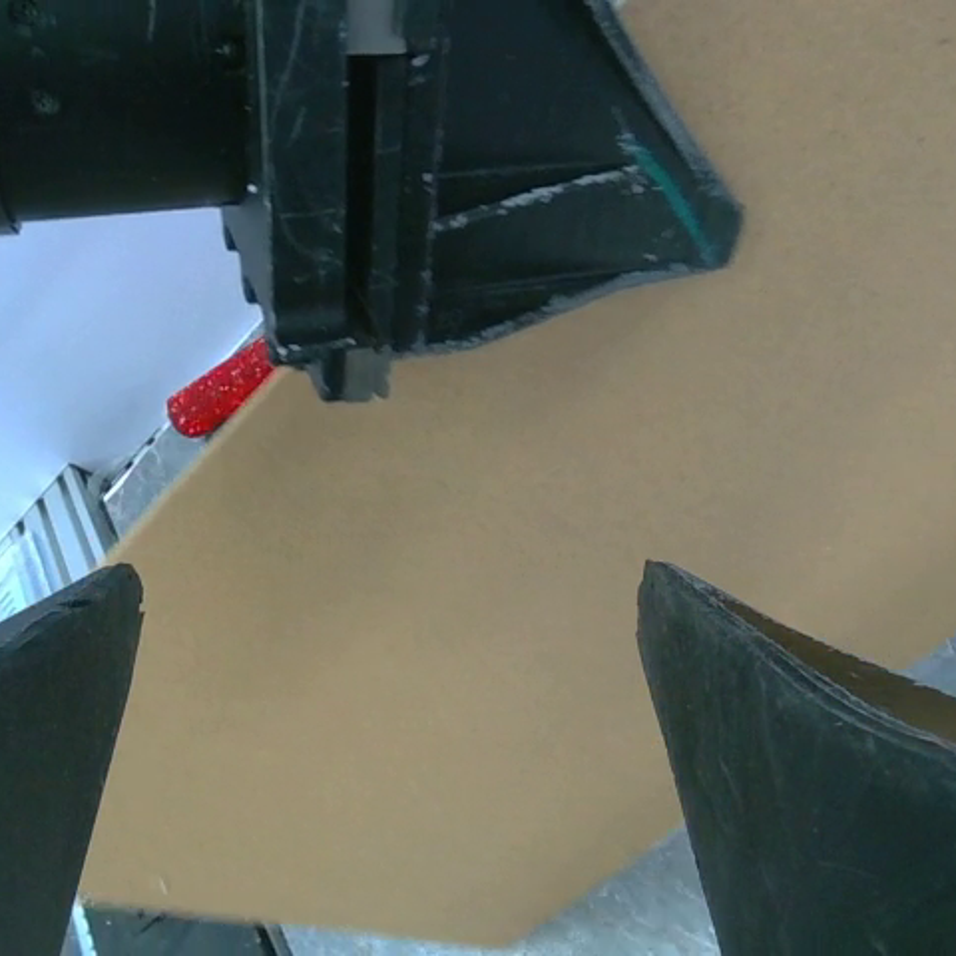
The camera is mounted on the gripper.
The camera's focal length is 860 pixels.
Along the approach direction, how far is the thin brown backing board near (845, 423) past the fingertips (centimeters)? 8.0 cm from the fingertips.
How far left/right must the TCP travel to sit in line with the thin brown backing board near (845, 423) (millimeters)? Just about 126 mm right.
